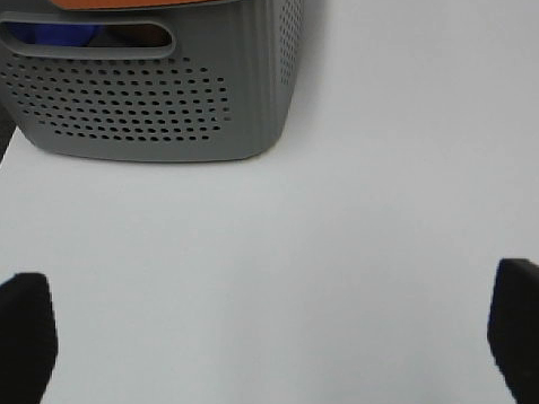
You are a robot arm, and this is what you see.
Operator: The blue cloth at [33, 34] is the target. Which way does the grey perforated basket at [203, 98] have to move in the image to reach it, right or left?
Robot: left
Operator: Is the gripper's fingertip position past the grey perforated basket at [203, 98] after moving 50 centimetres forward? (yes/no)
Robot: yes
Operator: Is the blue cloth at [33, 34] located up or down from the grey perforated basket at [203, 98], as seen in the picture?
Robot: up
